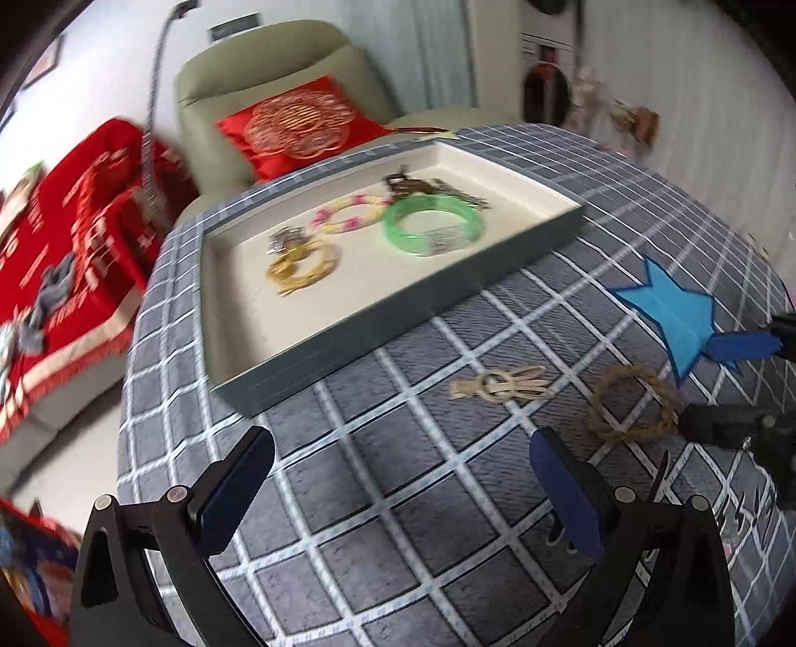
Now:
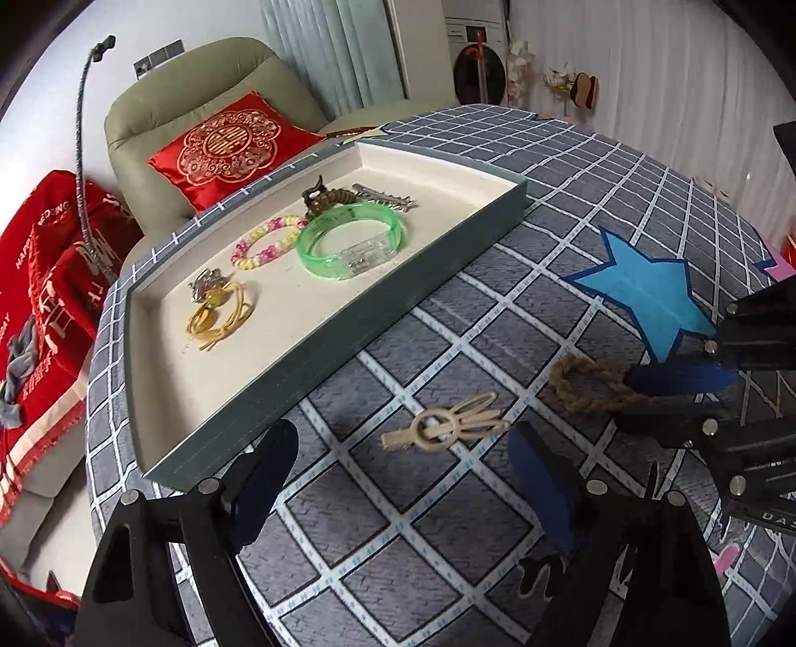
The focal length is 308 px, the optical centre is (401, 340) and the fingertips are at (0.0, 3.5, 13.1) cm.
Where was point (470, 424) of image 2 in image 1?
[523, 387]
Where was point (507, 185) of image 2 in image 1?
[568, 204]
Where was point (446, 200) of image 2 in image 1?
[514, 207]
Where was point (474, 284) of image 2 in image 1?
[533, 280]
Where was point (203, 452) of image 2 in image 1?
[272, 380]
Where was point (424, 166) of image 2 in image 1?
[496, 174]
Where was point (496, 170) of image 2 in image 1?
[559, 189]
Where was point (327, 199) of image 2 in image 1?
[410, 186]
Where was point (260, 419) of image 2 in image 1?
[333, 360]
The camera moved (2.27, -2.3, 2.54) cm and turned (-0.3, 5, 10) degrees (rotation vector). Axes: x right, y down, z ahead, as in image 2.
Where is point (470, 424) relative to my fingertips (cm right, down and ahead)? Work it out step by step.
Match in image 1: (523, 387)
Lens distortion: small
Without the rotation = (523, 387) rotated by (0.3, -5, -10) degrees = (499, 365)
Disparity in y = 365 - 424 = -59 px
Pixels from centre = 365 - 340 = 25 px
Depth = (focal length × move down - pixels from centre × move ahead) / disparity = (308 × (-2.3) - 25 × 2.54) / (-59) = (-708.4 - 63.5) / (-59) = -771.9 / (-59) = 13.1 cm
Right of the camera = (x - centre x) × depth / focal length = (470 - 401) × 13.1 / 308 = 2.9 cm
Down from the camera = (y - centre y) × depth / focal length = (424 - 340) × 13.1 / 308 = 3.6 cm
Offset = (right, down, depth) - fingertips = (2.9, 3.6, 13.1) - (0.0, 3.5, 13.1) = (2.9, 0.1, 0.0) cm
Between the fingers? maybe
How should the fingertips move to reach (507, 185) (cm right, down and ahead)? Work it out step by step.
Match in image 1: (568, 204)
Lens distortion: too large to triangulate
Depth by eye ≈ 19.7 cm
Right of the camera ≈ 7.8 cm
Down from the camera ≈ -11.4 cm
Offset = (right, down, depth) - fingertips = (7.8, -11.4, 19.7) - (0.0, 3.5, 13.1) = (7.8, -14.9, 6.6) cm
Between the fingers? no
